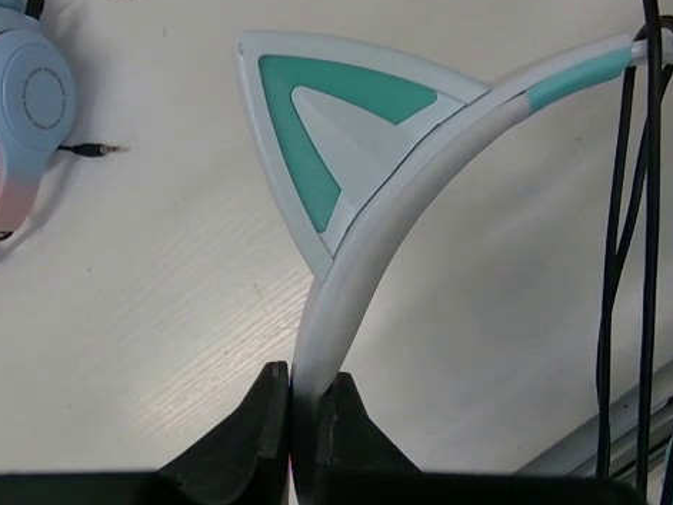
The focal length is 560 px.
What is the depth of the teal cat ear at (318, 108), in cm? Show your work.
Actual span: about 4.0 cm
Endpoints: (241, 40), (392, 172)
Span in pixels = sqrt((392 - 241)^2 + (172 - 40)^2) = 201 px
Distance = focal length * actual span / span in pixels = 560 * 4.0 / 201 = 11.1 cm
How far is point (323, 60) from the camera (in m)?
0.112
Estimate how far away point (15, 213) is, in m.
0.335
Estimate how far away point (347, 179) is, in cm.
11.8
